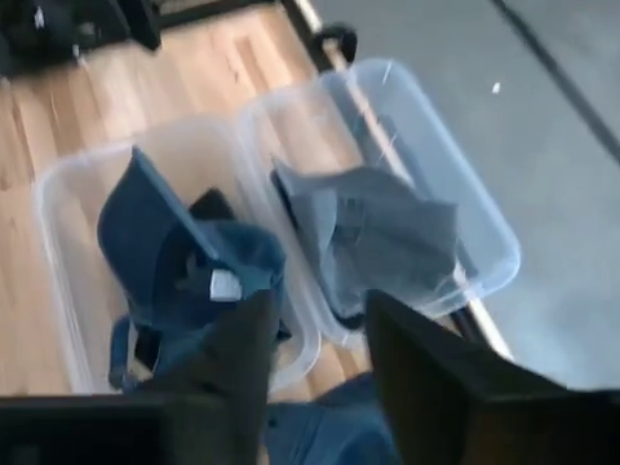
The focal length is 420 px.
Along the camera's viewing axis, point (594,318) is 141 centimeters out.
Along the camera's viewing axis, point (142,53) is 60 centimeters out.
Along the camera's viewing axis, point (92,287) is 47 centimeters out.
